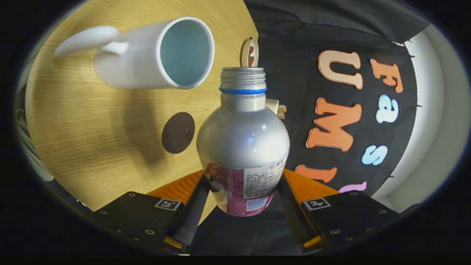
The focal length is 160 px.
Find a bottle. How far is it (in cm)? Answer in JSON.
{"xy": [242, 139], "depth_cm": 9.1}
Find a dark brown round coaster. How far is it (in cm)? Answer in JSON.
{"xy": [178, 132], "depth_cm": 29.9}
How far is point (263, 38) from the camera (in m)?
0.92
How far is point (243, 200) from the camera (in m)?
0.11
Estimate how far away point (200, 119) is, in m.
0.39
